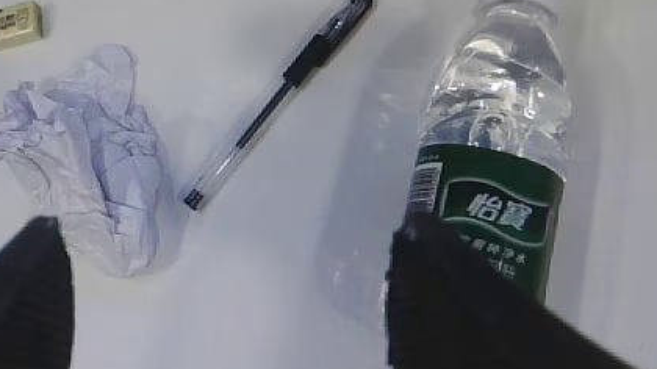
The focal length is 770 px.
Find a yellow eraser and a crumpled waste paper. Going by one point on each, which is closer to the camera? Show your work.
Yellow eraser: pixel (11, 25), depth ≈ 45.1 cm
Crumpled waste paper: pixel (89, 154), depth ≈ 36.3 cm
Depths: 36.3 < 45.1
Closer: crumpled waste paper
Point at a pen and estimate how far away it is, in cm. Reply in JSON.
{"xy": [283, 94], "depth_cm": 40.1}
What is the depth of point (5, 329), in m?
0.09
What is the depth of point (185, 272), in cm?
38.2
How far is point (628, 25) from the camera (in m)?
0.38
